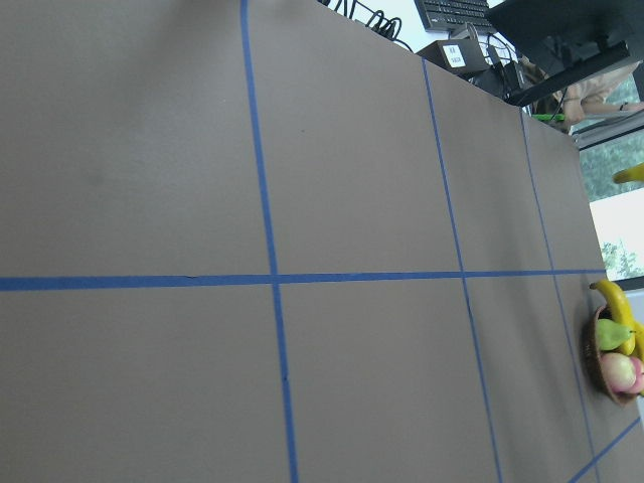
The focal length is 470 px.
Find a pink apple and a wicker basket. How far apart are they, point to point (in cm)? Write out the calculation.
Pink apple: at (618, 369), depth ~ 101.9 cm
Wicker basket: at (591, 354), depth ~ 105.3 cm
Gap in the image plane ~ 4.8 cm
Depth gap = 105.3 - 101.9 = 3.4 cm
Straight-line distance = sqrt(gap in the image plane**2 + depth gap**2) = sqrt(4.8**2 + 3.4**2) = 5.9 cm
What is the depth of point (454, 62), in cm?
102.5
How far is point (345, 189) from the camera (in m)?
0.61
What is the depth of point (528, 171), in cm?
108.2
